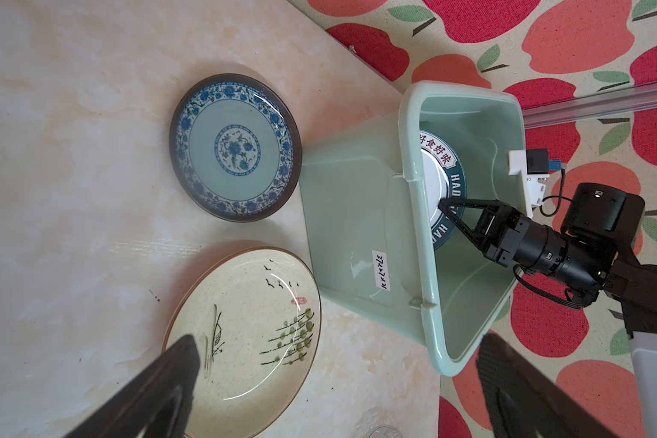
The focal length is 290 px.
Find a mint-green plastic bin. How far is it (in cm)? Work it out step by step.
Position in the image: (378, 164)
Opposite edges: (395, 330), (427, 81)
Apparent span = √((427 − 395)² + (330 − 81)²) = 251 px
Real span ≈ 22.7 cm
Depth = focal length × real span / apparent span = 290 × 22.7 / 251 = 26.2 cm
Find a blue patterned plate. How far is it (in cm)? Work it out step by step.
Position in the image: (235, 148)
Opposite edges: (175, 170), (296, 125)
Apparent span = √((296 − 175)² + (170 − 125)²) = 129 px
Real span ≈ 14.8 cm
Depth = focal length × real span / apparent span = 290 × 14.8 / 129 = 33.3 cm
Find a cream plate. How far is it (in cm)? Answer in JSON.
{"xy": [250, 309], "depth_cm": 32.7}
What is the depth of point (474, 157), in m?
0.528
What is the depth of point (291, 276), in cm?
35.3
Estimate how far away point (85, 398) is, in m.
0.229
